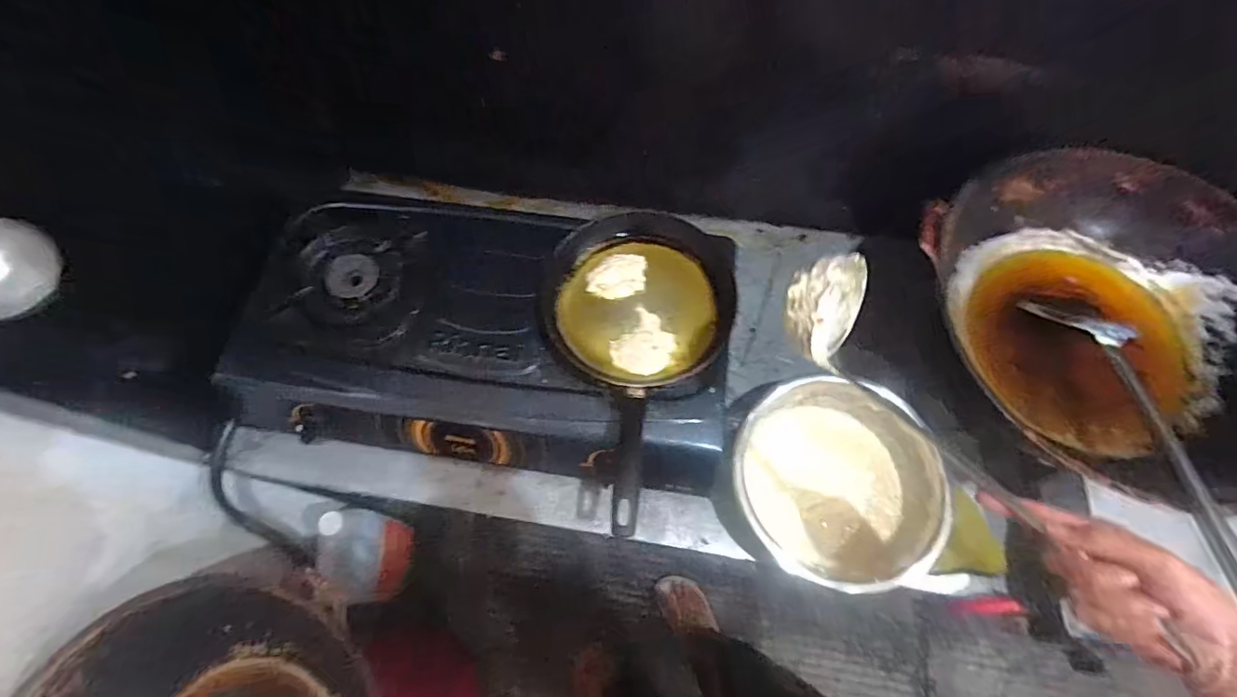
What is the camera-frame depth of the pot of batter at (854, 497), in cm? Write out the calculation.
Edges: (730, 484), (950, 484)
Real span parallel to the image plane ≈ 30.8 cm
Apparent span = 950 − 730 = 220 px
Focal length ≈ 530 px
Depth = focal length × real span ÷ apparent span = 530 × 30.8 ÷ 220 = 74.2 cm
